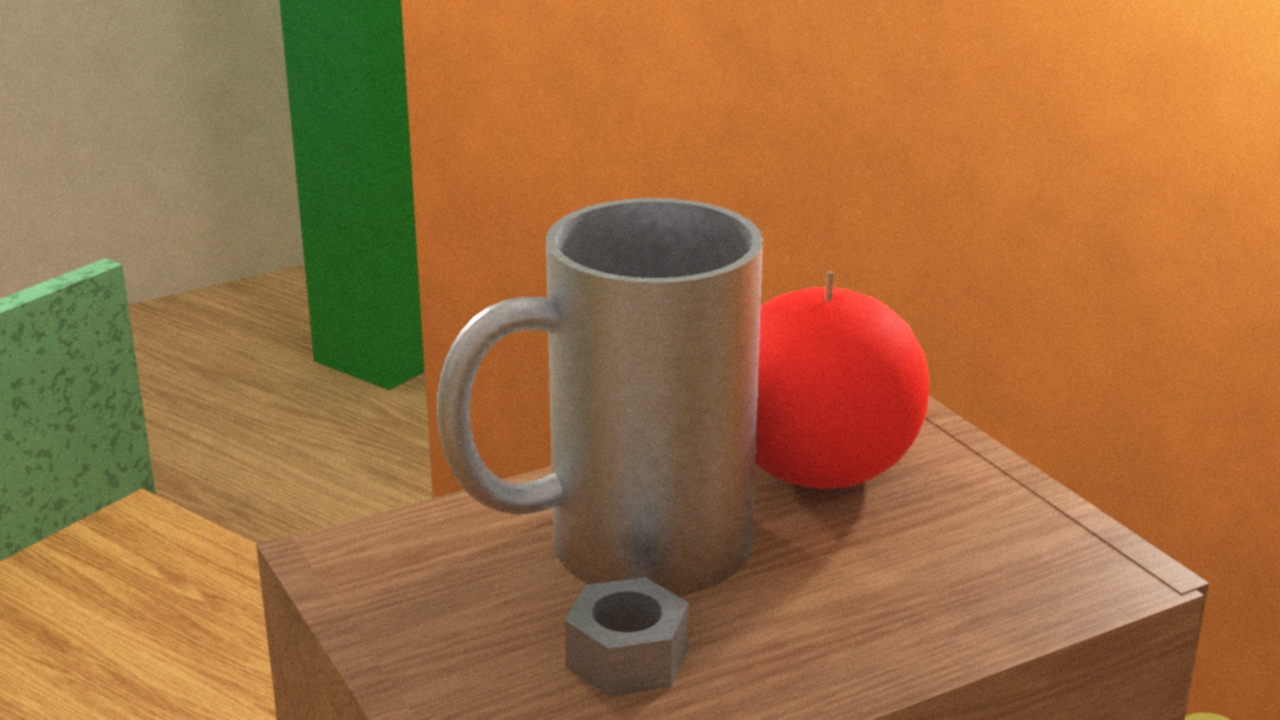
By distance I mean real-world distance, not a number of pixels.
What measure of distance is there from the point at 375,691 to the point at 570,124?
3.174 feet

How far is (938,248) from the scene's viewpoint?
124.6cm

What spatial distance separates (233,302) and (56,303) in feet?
6.921

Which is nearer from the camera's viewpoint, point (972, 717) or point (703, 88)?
point (972, 717)

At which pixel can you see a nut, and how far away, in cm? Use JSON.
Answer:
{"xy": [626, 652], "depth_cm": 48.6}

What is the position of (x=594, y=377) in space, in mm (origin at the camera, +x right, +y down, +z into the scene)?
(-13, 5, 508)

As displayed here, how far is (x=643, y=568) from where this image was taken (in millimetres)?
532

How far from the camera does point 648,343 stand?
497 mm

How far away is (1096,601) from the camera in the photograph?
53.4 cm

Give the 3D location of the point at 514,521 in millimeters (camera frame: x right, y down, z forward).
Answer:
(-42, 54, 576)

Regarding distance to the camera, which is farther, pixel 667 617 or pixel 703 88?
pixel 703 88

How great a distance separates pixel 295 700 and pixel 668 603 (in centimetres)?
13.9

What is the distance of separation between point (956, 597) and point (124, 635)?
2.643 ft

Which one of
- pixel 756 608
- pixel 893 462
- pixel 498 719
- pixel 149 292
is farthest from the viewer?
pixel 149 292

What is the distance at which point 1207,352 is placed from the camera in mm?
1149

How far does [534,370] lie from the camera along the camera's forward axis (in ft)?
5.088

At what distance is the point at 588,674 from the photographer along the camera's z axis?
1.627ft

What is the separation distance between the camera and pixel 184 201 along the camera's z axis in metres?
3.300
